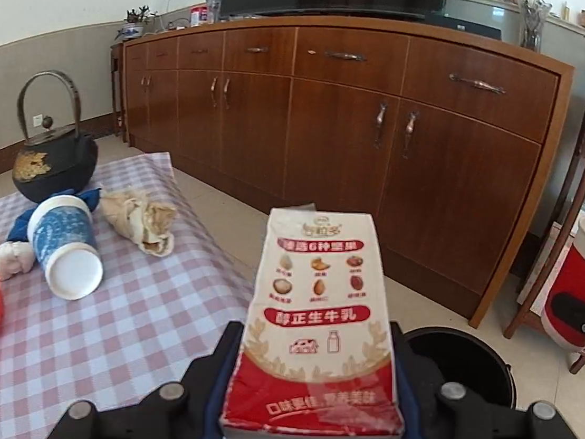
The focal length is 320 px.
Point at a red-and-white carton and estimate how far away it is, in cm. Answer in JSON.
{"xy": [312, 386], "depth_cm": 8.7}
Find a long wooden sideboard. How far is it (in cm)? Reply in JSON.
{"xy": [429, 129], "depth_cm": 74.7}
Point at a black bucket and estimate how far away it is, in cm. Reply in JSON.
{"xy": [464, 360], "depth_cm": 53.5}
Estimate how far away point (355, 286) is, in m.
0.12
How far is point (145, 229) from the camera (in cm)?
26.5
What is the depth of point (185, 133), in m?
1.45
